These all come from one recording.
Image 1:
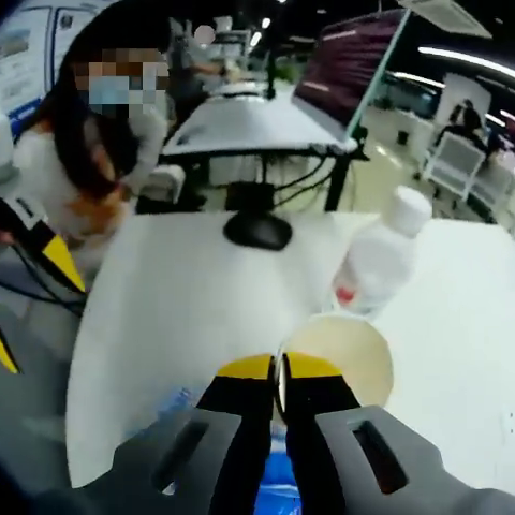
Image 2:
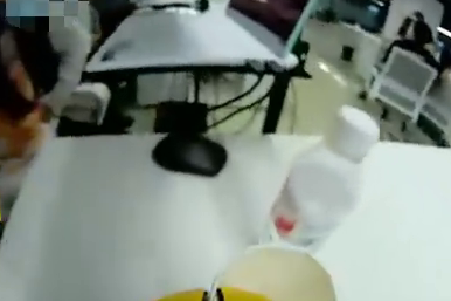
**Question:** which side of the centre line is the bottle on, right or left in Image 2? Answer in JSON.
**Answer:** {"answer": "right"}

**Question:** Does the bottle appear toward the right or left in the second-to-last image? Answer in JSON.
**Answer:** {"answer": "right"}

